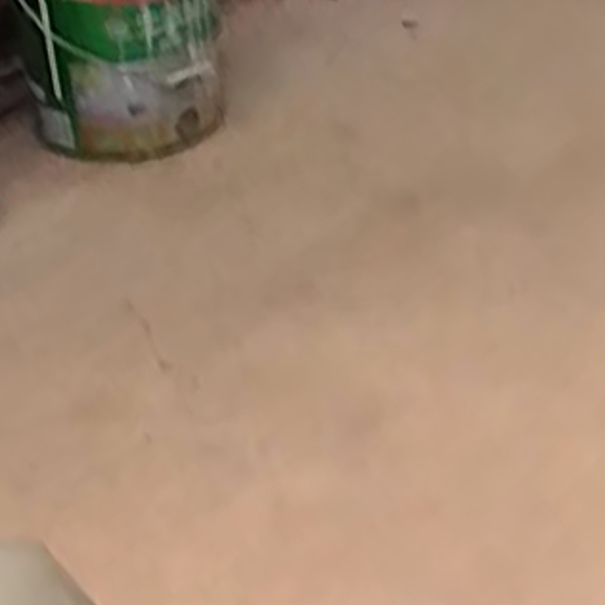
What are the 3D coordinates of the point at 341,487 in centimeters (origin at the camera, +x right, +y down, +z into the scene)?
(3.7, 17.5, 112.3)

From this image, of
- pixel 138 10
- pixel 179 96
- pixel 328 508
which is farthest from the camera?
pixel 179 96

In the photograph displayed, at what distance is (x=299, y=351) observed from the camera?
1.303m

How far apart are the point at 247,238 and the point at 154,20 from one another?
335 mm

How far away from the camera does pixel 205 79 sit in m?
1.693

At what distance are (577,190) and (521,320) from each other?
0.310 meters

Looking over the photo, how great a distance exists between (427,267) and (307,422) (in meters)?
0.285

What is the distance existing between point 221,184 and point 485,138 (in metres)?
0.371

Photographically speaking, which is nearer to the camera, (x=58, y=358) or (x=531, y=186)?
(x=58, y=358)

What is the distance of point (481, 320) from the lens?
1.344 meters

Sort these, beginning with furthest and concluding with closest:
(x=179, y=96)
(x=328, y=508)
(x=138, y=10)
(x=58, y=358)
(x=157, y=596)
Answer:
(x=179, y=96) > (x=138, y=10) > (x=58, y=358) > (x=328, y=508) > (x=157, y=596)

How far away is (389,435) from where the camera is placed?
48.52 inches

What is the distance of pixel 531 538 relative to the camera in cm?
105.8

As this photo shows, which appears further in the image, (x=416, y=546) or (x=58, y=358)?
(x=58, y=358)

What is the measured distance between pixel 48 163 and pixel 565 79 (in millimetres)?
773

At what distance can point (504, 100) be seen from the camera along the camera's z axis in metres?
1.740

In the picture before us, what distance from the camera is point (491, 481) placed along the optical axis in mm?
1141

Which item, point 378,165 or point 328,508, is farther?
point 378,165

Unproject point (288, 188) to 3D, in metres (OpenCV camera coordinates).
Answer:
(-0.018, -0.142, 1.511)

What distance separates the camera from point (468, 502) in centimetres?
111.4

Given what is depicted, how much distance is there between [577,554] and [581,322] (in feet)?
1.244

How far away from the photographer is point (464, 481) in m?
1.146

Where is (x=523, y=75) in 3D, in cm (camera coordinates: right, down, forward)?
(32.8, -33.6, 181.5)
